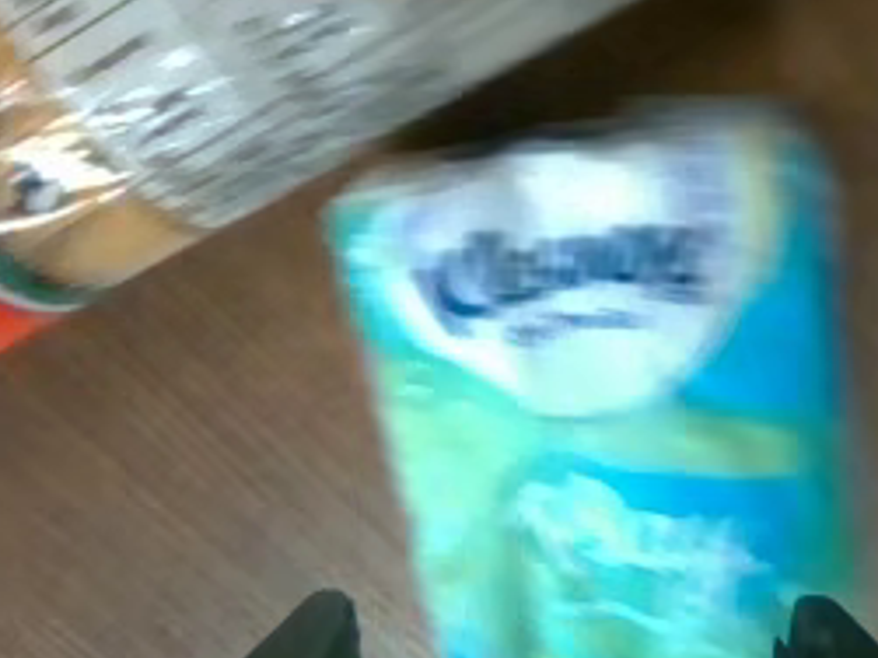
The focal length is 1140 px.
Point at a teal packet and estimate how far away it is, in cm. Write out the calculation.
Position in the image: (592, 295)
Edge pixels: (404, 495), (836, 391)
Apparent span = √((836 - 404)² + (495 - 391)²) = 444 px
Physical span ≈ 4.9 cm
Depth = focal length · physical span / apparent span = 1140 · 4.9 / 444 = 12.6 cm
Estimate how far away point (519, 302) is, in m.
0.118
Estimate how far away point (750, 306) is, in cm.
11.8
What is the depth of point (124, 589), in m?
0.162
